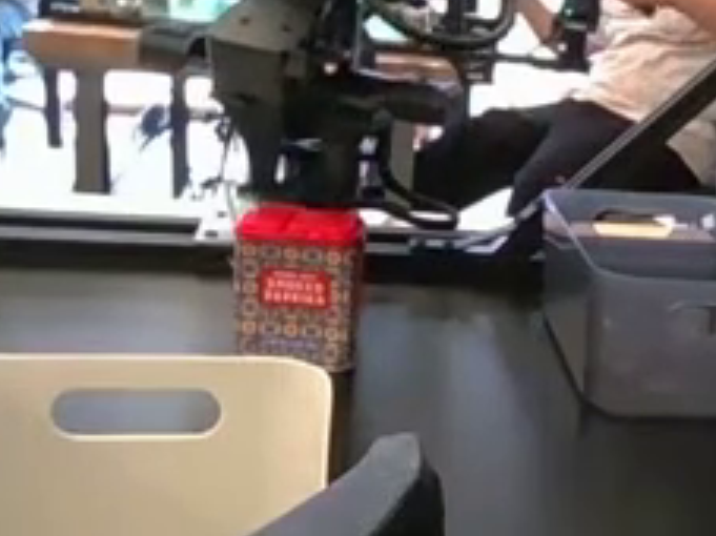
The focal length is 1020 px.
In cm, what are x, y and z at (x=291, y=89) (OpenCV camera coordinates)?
(-3.1, -9.2, 55.6)

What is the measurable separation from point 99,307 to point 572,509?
0.315 meters

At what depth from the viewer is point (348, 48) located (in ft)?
1.837

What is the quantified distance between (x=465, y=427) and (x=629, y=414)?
0.313 feet

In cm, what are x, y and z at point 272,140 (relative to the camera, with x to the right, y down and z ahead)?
(-4.2, -6.8, 58.0)

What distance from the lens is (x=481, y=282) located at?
74.1 centimetres

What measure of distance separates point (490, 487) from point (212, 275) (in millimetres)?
286

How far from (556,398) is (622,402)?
3.9 cm

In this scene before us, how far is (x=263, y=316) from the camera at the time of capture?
1.922ft

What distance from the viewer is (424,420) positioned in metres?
0.544

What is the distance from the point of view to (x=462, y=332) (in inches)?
25.97

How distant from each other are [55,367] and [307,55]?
0.229m

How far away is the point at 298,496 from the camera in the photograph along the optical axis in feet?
1.316

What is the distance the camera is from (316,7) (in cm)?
54.8

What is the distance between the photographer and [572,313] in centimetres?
58.8

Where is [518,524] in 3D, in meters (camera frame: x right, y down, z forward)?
(0.072, 0.116, 0.453)

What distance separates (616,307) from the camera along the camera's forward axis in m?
0.535
